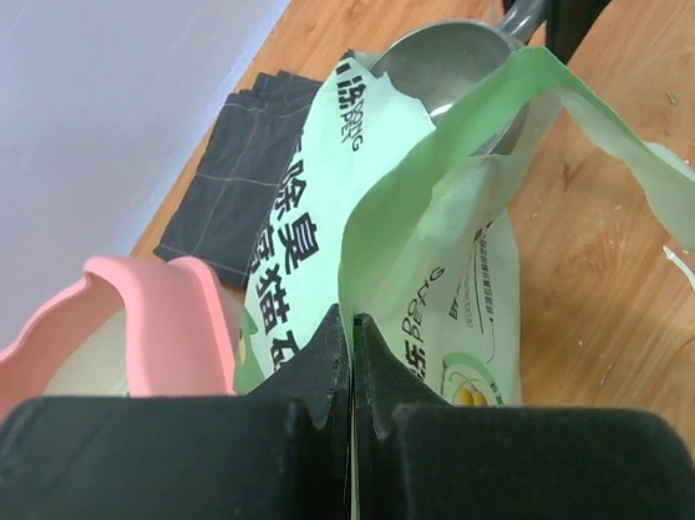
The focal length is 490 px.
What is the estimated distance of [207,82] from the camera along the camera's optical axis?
68.3cm

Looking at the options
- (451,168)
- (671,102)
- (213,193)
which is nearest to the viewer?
(451,168)

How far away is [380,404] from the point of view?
0.251 ft

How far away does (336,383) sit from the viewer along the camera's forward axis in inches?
3.46

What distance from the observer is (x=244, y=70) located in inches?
27.46

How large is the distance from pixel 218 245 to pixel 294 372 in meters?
0.446

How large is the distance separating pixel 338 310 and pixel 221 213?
0.424 metres

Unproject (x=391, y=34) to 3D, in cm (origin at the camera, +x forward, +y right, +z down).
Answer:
(53.0, 4.8, -24.8)

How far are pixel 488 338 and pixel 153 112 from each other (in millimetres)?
585

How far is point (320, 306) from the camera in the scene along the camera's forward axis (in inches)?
7.43

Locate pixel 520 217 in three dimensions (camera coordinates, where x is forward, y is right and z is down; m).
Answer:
(0.357, 0.127, -0.032)

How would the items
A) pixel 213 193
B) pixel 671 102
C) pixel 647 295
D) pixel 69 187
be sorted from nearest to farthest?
pixel 647 295 < pixel 671 102 < pixel 213 193 < pixel 69 187

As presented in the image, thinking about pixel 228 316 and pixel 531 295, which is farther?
pixel 228 316

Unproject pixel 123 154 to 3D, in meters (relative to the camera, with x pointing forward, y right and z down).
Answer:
(0.649, -0.298, -0.140)

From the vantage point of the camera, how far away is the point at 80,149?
0.613 metres

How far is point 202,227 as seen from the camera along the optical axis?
0.547 m

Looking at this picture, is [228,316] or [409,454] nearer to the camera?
[409,454]

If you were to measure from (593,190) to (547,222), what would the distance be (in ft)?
0.120

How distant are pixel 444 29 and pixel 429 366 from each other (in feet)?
0.469

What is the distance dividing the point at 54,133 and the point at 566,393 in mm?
618

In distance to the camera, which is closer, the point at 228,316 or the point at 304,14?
the point at 228,316

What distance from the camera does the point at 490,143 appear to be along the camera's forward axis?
19.0 centimetres

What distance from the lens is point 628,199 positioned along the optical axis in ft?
1.039
